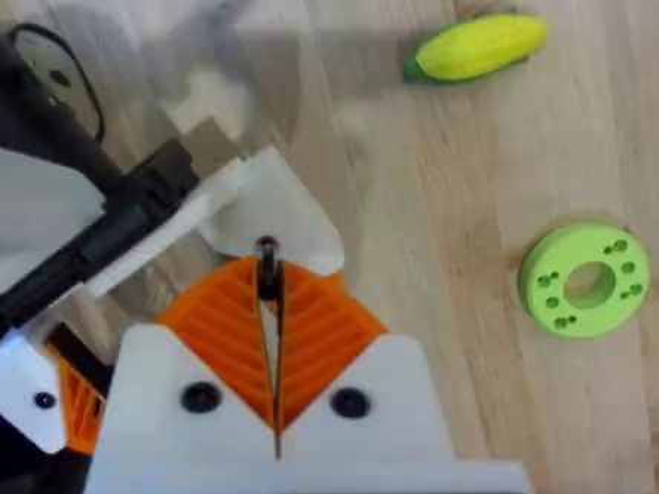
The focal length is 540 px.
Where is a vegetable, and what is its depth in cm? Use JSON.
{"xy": [477, 49], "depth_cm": 33.2}
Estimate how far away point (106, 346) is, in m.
0.438
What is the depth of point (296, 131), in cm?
37.9
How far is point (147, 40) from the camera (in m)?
0.358
